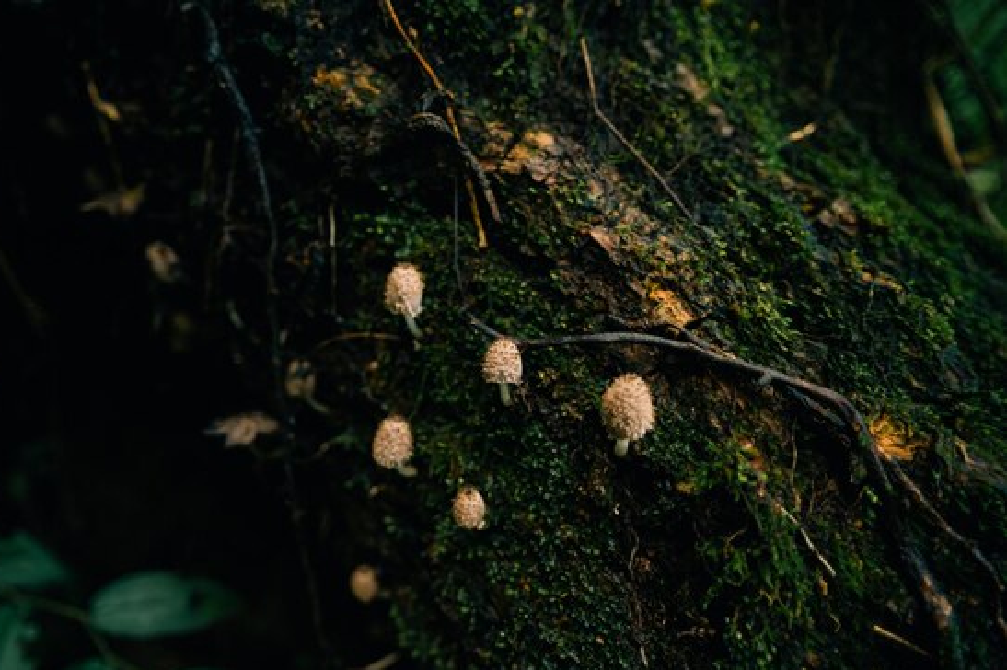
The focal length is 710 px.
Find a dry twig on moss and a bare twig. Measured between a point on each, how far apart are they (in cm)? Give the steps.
Dry twig on moss: at (625, 138), depth ~ 23.2 cm
Bare twig: at (807, 400), depth ~ 19.7 cm
Gap across the image ~ 9.5 cm
Depth gap = 23.2 - 19.7 = 3.5 cm
Total distance = sqrt(gap across the image**2 + depth gap**2) = sqrt(9.5**2 + 3.5**2) = 10.1 cm
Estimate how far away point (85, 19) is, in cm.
25.6
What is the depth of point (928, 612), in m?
0.18
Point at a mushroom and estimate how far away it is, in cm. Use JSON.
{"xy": [628, 411], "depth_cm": 19.1}
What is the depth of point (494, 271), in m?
0.22
